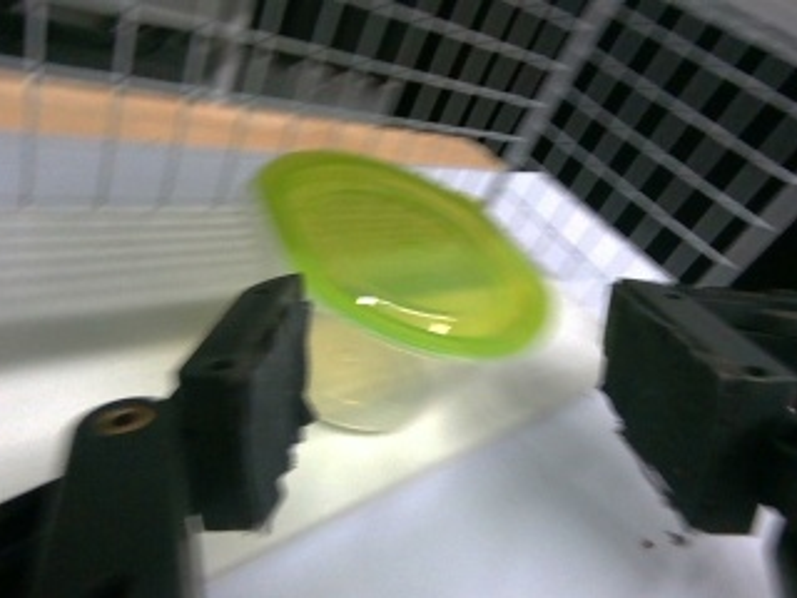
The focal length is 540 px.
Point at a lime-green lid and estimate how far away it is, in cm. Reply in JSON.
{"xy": [409, 265], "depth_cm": 18.0}
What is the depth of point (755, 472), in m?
0.076
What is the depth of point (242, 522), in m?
0.079
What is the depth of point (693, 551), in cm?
24.4
